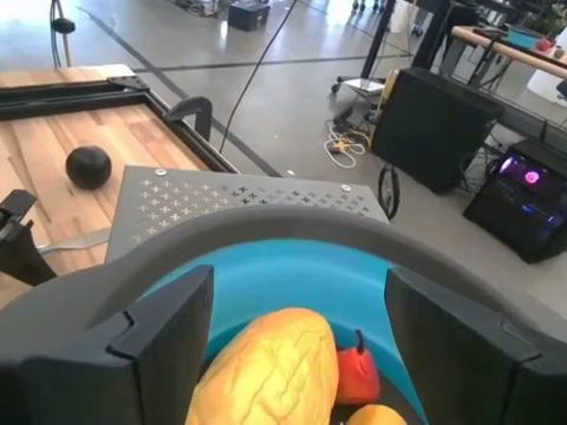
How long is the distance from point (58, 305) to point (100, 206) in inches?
15.83

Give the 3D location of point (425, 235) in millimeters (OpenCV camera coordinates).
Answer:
(772, 126, 2105)

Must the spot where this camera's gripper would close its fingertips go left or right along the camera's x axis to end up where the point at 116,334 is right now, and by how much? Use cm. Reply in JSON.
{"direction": "left", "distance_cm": 3.5}

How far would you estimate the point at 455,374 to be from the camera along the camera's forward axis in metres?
0.074

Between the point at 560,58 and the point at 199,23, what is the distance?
3.392m

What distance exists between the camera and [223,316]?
0.611ft

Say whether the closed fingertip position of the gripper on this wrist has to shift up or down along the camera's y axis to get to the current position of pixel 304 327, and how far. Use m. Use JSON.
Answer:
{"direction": "down", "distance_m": 0.034}

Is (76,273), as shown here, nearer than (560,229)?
Yes

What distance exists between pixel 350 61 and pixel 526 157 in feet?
8.474

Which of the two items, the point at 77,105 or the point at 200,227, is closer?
the point at 200,227

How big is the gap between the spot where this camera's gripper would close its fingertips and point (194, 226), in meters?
0.080

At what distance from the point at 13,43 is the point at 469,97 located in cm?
317.7

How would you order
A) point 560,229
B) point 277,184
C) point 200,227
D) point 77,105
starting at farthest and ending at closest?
point 560,229 → point 77,105 → point 277,184 → point 200,227

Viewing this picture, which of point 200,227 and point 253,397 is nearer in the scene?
point 253,397

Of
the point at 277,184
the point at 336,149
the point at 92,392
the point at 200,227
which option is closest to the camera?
the point at 92,392

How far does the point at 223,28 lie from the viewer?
4212 millimetres

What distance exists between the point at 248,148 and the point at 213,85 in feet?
3.003

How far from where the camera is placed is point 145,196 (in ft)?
0.988

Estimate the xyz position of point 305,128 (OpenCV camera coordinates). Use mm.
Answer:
(154, -610, 2781)

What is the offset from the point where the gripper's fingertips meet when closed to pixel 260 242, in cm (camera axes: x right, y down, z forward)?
(-1.9, -0.4, 8.3)

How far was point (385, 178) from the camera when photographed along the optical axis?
230.5cm

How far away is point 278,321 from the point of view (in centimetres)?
17.5

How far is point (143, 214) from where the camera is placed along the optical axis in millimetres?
286

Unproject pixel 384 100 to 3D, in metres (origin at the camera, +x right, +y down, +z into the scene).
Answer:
(0.666, -0.739, 2.560)

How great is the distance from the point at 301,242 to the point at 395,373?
0.084m

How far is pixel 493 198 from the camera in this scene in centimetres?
222.6

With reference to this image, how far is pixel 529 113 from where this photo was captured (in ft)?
7.218
